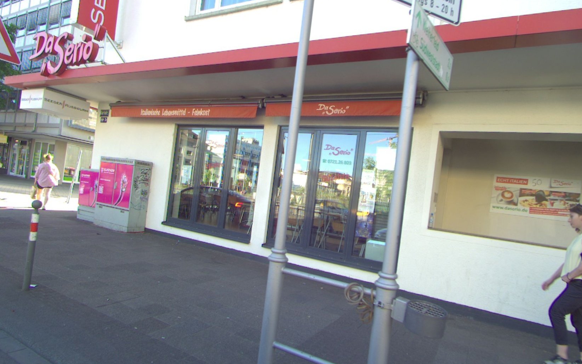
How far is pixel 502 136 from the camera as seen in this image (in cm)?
533

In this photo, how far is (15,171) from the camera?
93.8 feet

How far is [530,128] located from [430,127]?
52.9 inches

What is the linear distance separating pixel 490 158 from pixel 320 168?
1079 centimetres

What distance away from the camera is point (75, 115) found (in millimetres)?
9992

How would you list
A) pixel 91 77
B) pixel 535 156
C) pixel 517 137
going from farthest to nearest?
pixel 91 77, pixel 535 156, pixel 517 137

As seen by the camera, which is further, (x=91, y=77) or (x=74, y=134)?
(x=74, y=134)

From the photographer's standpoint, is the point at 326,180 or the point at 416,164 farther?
the point at 326,180

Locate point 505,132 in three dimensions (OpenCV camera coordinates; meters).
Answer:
(3.13, -0.69, 5.09)

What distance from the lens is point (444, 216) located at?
716 centimetres

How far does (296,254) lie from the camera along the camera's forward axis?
6502 millimetres

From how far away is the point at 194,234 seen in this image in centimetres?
801

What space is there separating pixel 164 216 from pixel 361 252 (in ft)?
15.9

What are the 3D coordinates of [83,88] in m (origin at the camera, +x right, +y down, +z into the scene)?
(-5.19, -2.24, 8.93)

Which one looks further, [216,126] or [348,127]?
[216,126]

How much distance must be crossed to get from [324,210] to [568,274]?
159 inches

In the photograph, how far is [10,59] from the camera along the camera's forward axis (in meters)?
5.31

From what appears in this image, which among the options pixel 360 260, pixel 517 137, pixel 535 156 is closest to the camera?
pixel 517 137

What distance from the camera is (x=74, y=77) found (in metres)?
8.03

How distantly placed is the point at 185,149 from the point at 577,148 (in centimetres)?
828

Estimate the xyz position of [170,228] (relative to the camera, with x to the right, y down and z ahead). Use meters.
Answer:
(-2.90, 1.08, 8.43)

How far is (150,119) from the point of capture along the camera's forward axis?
9134mm

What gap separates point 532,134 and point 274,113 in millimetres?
4171
